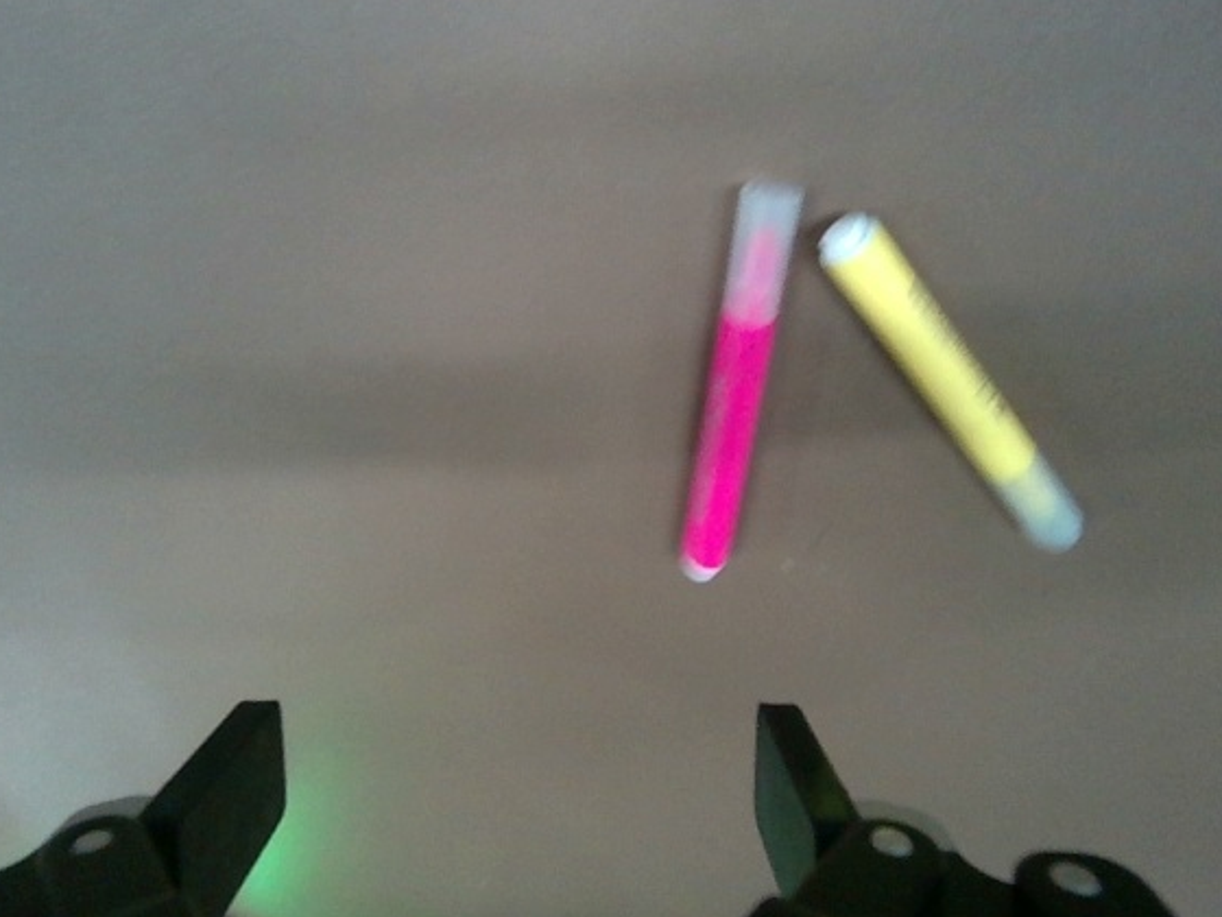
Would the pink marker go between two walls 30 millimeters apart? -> yep
